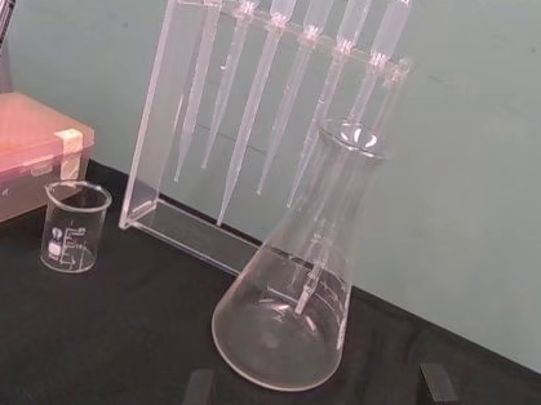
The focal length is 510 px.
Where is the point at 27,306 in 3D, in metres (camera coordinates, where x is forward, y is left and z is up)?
(0.299, 0.141, -0.061)

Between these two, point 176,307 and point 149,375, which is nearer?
point 149,375

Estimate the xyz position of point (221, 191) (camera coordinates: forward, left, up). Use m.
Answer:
(0.709, 0.067, 0.015)

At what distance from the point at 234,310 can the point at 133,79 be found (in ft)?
1.718

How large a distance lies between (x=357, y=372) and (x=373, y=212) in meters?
0.357

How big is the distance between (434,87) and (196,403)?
0.523 metres

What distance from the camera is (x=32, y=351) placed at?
0.273 metres

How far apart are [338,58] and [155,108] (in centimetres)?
13.4

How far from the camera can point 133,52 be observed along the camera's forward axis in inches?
28.45

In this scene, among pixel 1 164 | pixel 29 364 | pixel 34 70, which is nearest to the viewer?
pixel 29 364

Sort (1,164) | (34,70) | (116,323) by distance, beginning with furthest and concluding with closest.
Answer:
(34,70) → (1,164) → (116,323)

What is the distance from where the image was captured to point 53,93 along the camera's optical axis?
2.614ft

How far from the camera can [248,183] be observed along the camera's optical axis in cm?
69.2

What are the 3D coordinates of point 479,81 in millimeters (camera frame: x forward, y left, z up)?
(570, -238, 138)

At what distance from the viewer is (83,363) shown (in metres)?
0.275

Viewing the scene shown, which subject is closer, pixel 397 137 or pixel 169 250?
pixel 169 250

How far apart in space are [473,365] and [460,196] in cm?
28.8

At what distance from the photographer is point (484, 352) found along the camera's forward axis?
390 mm

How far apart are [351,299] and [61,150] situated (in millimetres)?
249

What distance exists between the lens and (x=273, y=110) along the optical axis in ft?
2.163

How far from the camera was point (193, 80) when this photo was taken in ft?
1.243

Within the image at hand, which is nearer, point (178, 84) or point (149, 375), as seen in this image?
point (149, 375)

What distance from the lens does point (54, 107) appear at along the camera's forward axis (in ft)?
2.634
